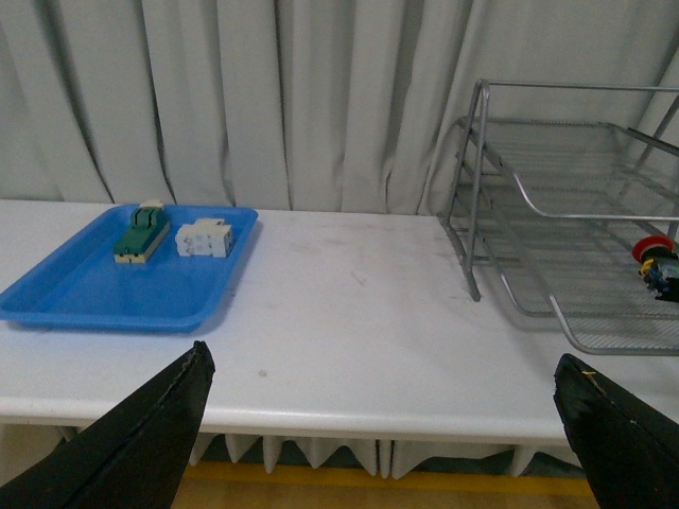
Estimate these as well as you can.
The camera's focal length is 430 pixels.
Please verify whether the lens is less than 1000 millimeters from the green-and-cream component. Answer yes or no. yes
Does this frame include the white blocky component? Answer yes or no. yes
